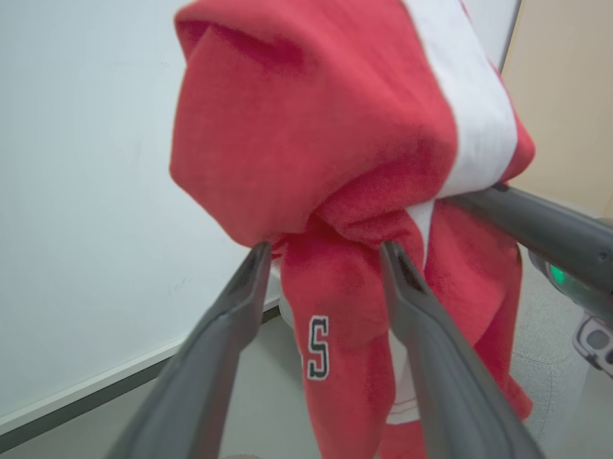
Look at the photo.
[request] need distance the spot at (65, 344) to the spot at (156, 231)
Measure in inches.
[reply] Around 9.2 in.
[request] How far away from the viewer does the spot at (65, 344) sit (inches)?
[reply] Around 19.9 in.
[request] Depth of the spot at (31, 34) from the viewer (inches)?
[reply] Around 14.5 in.
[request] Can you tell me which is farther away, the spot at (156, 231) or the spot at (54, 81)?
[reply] The spot at (156, 231).
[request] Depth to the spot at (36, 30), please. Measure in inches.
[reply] Around 14.6 in.
